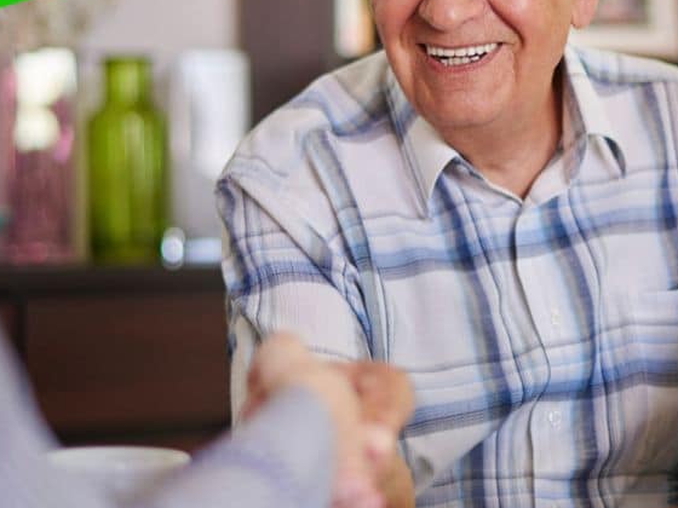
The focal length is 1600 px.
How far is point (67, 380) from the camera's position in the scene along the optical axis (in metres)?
2.41

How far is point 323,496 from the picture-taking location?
700 millimetres

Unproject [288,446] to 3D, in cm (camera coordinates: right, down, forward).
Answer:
(-2, 8, 69)

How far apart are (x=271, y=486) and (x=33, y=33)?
205 cm

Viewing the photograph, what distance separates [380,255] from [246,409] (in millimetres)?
689

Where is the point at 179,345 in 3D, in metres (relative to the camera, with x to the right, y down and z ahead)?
(-0.24, 0.14, 2.48)

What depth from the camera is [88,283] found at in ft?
7.97

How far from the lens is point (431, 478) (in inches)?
57.9

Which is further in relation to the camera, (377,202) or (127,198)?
(127,198)

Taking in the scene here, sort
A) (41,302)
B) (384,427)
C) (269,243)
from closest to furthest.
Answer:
(384,427) < (269,243) < (41,302)

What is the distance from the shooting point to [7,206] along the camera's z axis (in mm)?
2619

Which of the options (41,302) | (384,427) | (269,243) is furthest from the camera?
(41,302)

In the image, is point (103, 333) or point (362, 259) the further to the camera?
point (103, 333)

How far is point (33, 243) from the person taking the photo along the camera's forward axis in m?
2.57

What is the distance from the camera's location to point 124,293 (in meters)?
2.45

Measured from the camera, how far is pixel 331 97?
1.59 meters

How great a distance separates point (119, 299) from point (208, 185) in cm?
35

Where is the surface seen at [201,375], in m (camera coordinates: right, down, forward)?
(-0.21, 0.19, 2.49)

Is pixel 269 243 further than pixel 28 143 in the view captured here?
No

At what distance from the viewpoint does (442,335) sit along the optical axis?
1495 millimetres

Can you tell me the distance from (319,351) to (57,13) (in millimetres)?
1430

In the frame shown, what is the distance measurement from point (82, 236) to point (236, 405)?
133 centimetres

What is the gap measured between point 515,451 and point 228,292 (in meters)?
0.30
